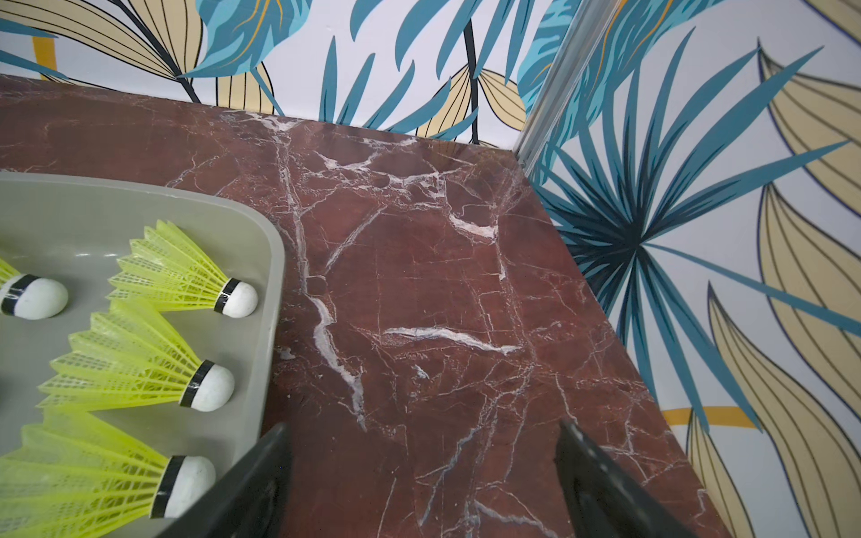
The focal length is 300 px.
[request] How far does the neon yellow-green shuttlecock located at (130, 365) sit to either side of the jaws (inches)? Return JSON. Use signs: + is left.
[reply] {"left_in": 6.3}
[request] In the eye-in-hand camera, how far vertically is the grey tray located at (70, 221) from the gripper's approach line (inches)? Return JSON. Use signs: + is up.
[reply] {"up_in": 0.6}
[request] How far does the hand need to go straight ahead to be even with the grey tray (inches)? Return JSON.
[reply] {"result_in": 5.8}
[request] With 5.9 in more along my pointing direction, would I still be short of the neon yellow-green shuttlecock located at (130, 365)? Return JSON.
[reply] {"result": false}
[request] Exercise: find the lateral displacement from the fingertips to the grey tray. Report lengths in inches. Return JSON. Positive means left.
[reply] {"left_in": 10.3}
